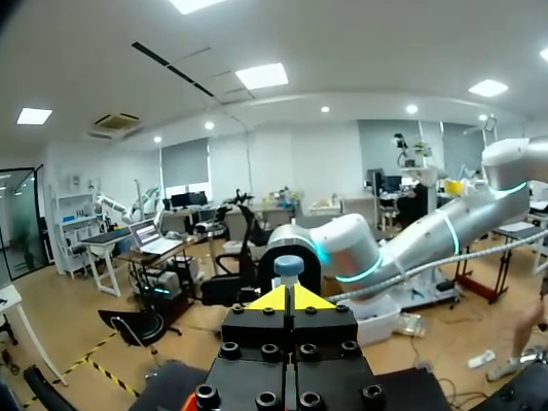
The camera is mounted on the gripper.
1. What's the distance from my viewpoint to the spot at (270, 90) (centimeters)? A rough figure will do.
The camera is 307 centimeters from the spot at (270, 90).
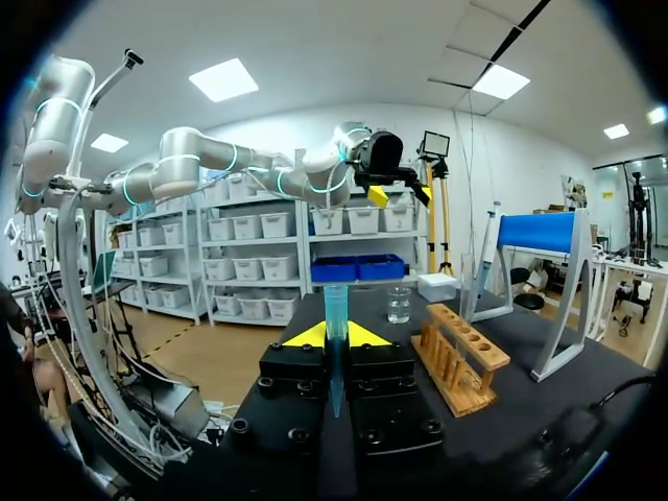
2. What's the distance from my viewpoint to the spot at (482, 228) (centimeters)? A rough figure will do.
The camera is 242 centimeters from the spot at (482, 228).
